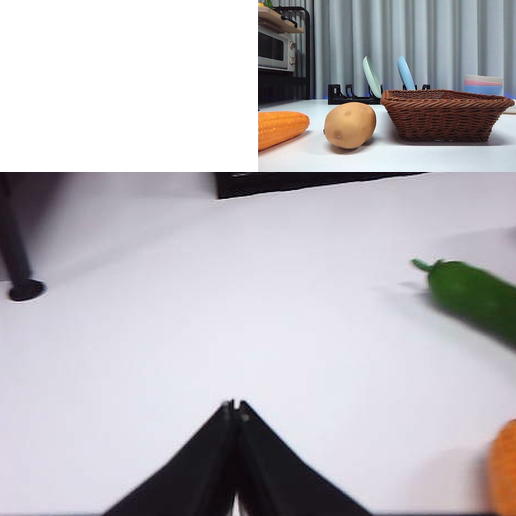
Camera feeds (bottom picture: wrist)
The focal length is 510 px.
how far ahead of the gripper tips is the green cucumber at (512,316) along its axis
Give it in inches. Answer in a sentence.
The green cucumber at (512,316) lies ahead of the gripper tips, along the gripper axis, by 6.6 inches.
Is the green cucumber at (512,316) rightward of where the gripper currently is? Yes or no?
yes
